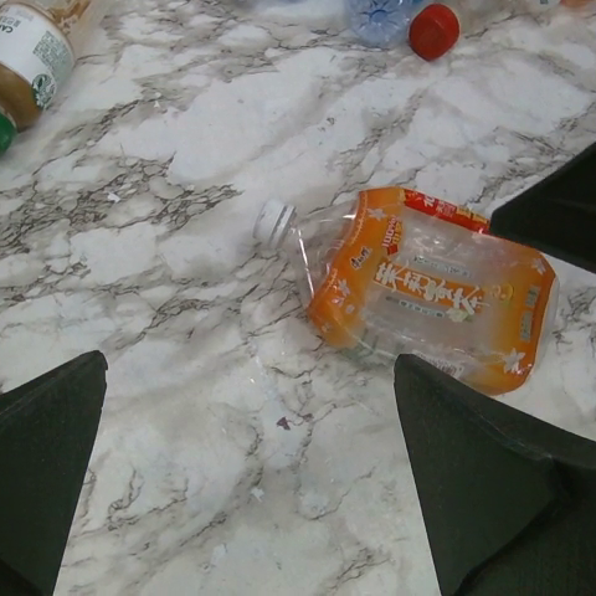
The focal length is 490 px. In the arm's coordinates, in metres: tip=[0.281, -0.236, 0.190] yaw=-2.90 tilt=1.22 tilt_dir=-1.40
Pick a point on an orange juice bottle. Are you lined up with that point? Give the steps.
Orange juice bottle: at (406, 273)
Going straight down, the gripper lands at: (208, 424)
Error right in the picture: about 0.123 m
Error up in the picture: about 0.094 m
Picture right, in the arm's axes = (cos(yaw), sin(yaw)) = (cos(-2.90), sin(-2.90)) = (-0.971, -0.239)
Picture up, in the arm's axes = (-sin(yaw), cos(yaw)) = (0.239, -0.971)
Move = error right * picture right + error up * picture up = 0.123 * (-0.971, -0.239) + 0.094 * (0.239, -0.971) = (-0.097, -0.121) m
New position = tip + move = (0.281, -0.236) + (-0.097, -0.121) = (0.184, -0.357) m
Distance to move = sqrt((-0.097)^2 + (-0.121)^2) = 0.155 m
Lined up (within 0.02 m)? 0.155 >= 0.02, so no
